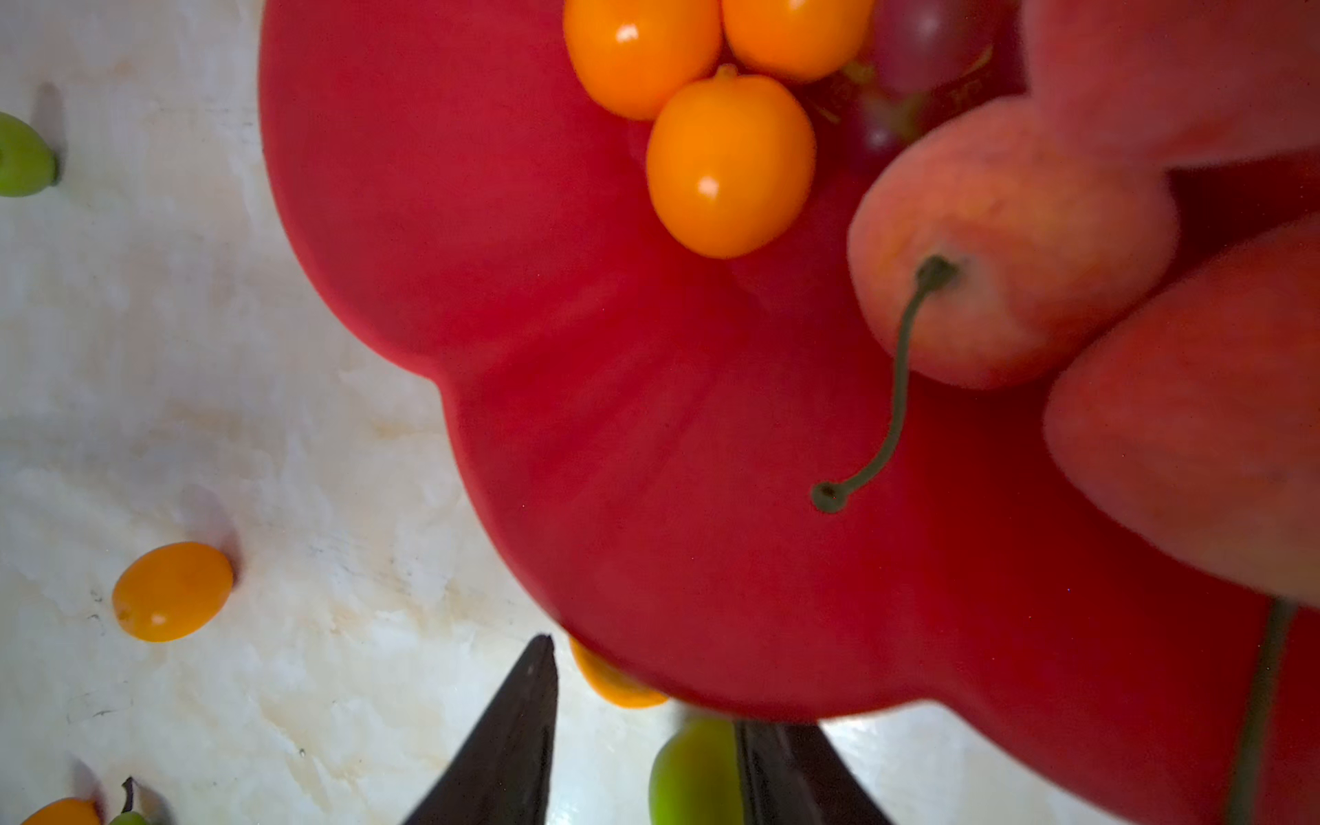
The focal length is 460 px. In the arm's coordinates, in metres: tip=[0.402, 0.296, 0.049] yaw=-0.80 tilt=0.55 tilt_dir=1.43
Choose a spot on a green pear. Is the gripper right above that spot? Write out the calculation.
Green pear: pixel (694, 771)
Spot straight below the gripper: (681, 585)
Gap right in the image ≈ 0.008 m
Gap up in the image ≈ -0.034 m
Image right, in the arm's axes = (cos(yaw), sin(yaw)) = (cos(-0.80), sin(-0.80)) = (0.697, -0.717)
Image up, in the arm's axes = (-sin(yaw), cos(yaw)) = (0.717, 0.697)
Move = gap right × image right + gap up × image up = 0.008 × (0.697, -0.717) + (-0.034) × (0.717, 0.697) = (-0.019, -0.029) m
Target = tip + move = (0.402, 0.296) + (-0.019, -0.029) = (0.383, 0.267) m
Length of the move = √((-0.019)² + (-0.029)²) = 0.035 m
Lined up (within 0.02 m)? 0.035 ≥ 0.02, so no
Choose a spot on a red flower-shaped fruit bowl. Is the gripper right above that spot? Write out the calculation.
Red flower-shaped fruit bowl: pixel (643, 427)
Spot straight below the gripper: (681, 585)
Gap right in the image ≈ 0.001 m
Gap up in the image ≈ 0.044 m
Image right, in the arm's axes = (cos(yaw), sin(yaw)) = (cos(-0.80), sin(-0.80)) = (0.697, -0.717)
Image up, in the arm's axes = (-sin(yaw), cos(yaw)) = (0.717, 0.697)
Move = gap right × image right + gap up × image up = 0.001 × (0.697, -0.717) + 0.044 × (0.717, 0.697) = (0.032, 0.030) m
Target = tip + move = (0.402, 0.296) + (0.032, 0.030) = (0.434, 0.326) m
Length of the move = √(0.032² + 0.030²) = 0.044 m
Lined up (within 0.02 m)? 0.044 ≥ 0.02, so no
